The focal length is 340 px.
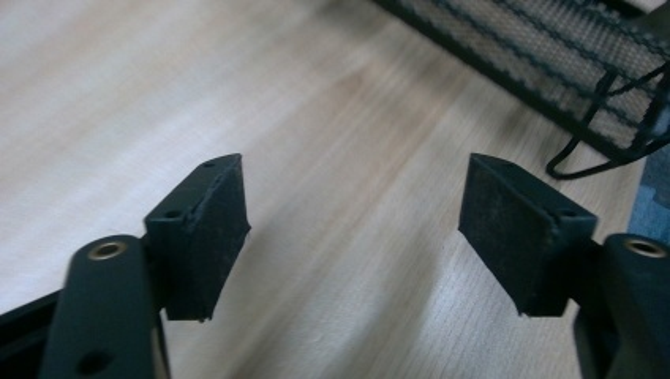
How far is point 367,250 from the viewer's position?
0.376ft

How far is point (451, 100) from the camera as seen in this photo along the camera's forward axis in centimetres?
15.1

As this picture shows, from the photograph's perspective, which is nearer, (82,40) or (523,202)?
(523,202)

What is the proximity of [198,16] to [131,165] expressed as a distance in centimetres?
7.7

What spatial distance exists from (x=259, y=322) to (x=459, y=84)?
0.130m

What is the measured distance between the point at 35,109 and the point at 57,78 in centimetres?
1.5

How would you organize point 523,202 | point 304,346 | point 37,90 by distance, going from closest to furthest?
point 523,202
point 304,346
point 37,90

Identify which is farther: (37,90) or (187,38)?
(187,38)

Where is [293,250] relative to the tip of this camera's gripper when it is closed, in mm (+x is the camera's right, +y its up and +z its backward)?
(-18, -24, -3)

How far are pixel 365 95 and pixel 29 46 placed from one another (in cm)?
13.2

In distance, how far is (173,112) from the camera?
12.7 centimetres

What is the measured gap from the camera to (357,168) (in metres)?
0.128

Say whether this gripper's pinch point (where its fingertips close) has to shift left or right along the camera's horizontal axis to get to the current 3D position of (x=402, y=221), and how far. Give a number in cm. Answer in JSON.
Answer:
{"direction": "right", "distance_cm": 1.9}

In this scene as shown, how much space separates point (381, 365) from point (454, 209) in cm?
6.0

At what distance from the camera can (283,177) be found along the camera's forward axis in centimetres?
12.2

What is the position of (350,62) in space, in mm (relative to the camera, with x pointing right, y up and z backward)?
(7, 57, -152)

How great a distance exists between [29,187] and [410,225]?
0.124m

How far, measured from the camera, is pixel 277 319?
3.98 inches

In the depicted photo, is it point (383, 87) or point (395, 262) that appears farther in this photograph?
point (383, 87)

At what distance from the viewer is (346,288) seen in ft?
0.355

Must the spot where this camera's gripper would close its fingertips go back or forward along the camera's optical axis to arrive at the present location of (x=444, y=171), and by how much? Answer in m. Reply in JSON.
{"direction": "forward", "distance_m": 0.026}

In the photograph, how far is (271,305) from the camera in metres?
0.103

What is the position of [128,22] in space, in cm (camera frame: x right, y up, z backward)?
(-8.7, 7.0, -14.3)

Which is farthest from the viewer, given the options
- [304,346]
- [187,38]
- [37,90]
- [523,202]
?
[187,38]

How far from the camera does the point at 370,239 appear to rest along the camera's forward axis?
11.7 cm

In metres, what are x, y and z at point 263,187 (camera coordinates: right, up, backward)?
(-0.025, 0.001, -0.119)

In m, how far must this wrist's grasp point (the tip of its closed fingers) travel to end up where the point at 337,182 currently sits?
0.017
